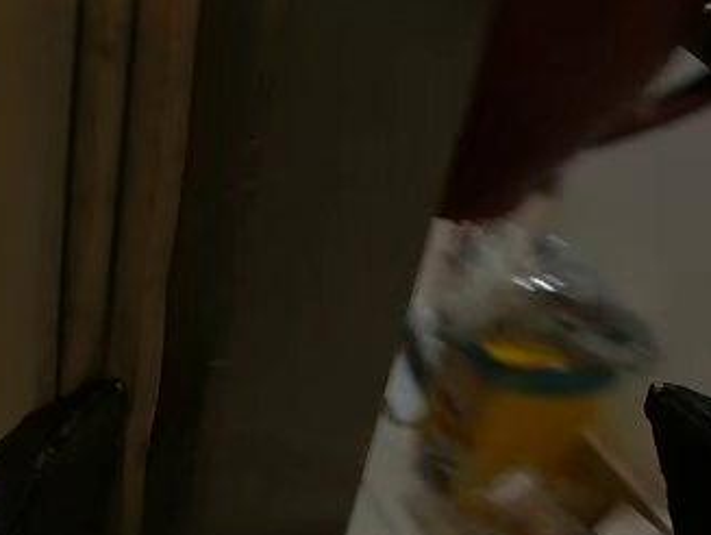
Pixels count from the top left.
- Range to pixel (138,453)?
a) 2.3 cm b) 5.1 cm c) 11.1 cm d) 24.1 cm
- c
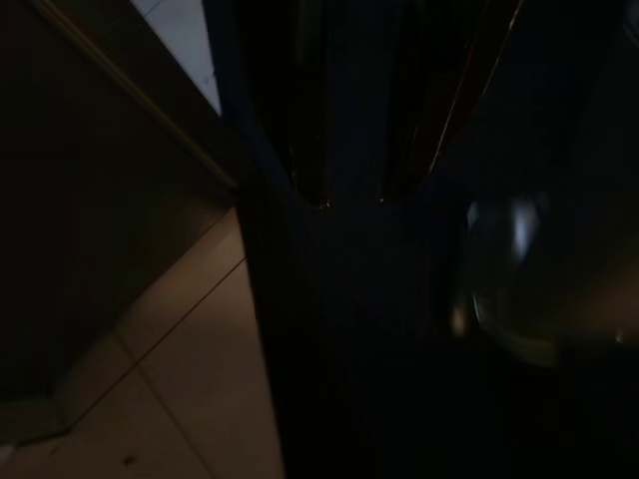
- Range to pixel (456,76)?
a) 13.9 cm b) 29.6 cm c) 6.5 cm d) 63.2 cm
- c
